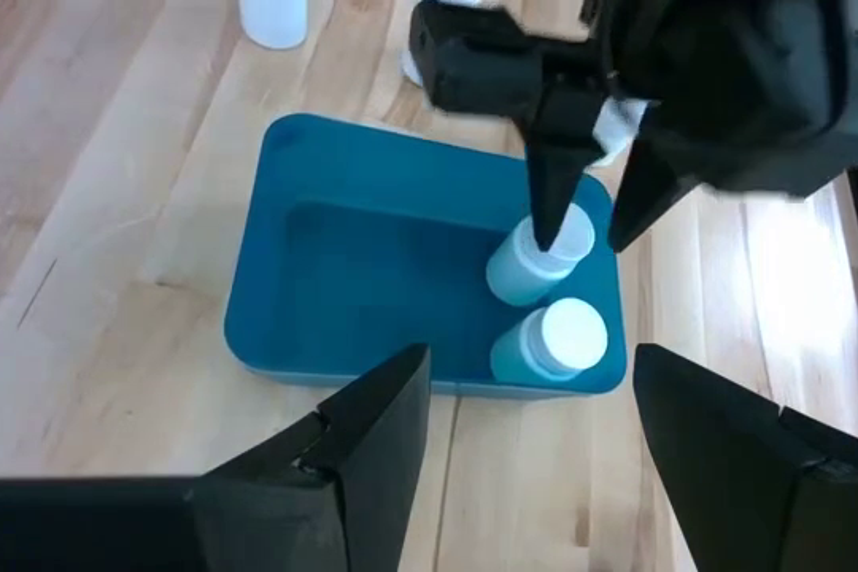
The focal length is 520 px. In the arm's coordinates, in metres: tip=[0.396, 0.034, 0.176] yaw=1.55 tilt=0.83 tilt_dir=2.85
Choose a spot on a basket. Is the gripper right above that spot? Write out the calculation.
Basket: pixel (293, 253)
Going straight down, the gripper lands at: (413, 460)
Error right in the image ≈ -0.077 m
Error up in the image ≈ 0.106 m
Image right, in the arm's axes = (cos(yaw), sin(yaw)) = (cos(1.55), sin(1.55)) = (0.021, 1.000)
Image up, in the arm's axes = (-sin(yaw), cos(yaw)) = (-1.000, 0.021)
Move = error right × image right + error up × image up = -0.077 × (0.021, 1.000) + 0.106 × (-1.000, 0.021) = (-0.108, -0.075) m
Target = tip + move = (0.396, 0.034) + (-0.108, -0.075) = (0.288, -0.041) m
Distance to move = √((-0.108)² + (-0.075)²) = 0.131 m
Lined up (within 0.02 m)? 0.131 ≥ 0.02, so no
